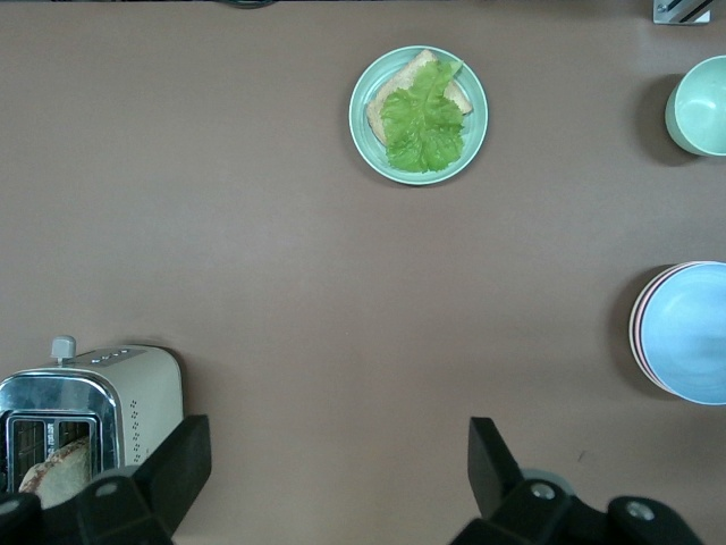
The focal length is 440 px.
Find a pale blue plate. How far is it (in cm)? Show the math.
Position in the image: (692, 329)
Opposite edges: (683, 269), (683, 397)
Span in pixels = 397 - 269 = 128 px
Real span ≈ 18.3 cm
Depth = focal length × real span / span in pixels = 440 × 18.3 / 128 = 62.9 cm
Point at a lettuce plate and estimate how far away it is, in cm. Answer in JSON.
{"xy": [419, 112], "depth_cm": 61.9}
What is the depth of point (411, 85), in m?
0.62
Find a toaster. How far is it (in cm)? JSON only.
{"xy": [125, 392], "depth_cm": 51.4}
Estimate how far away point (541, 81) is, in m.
0.65
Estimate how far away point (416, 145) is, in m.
0.63
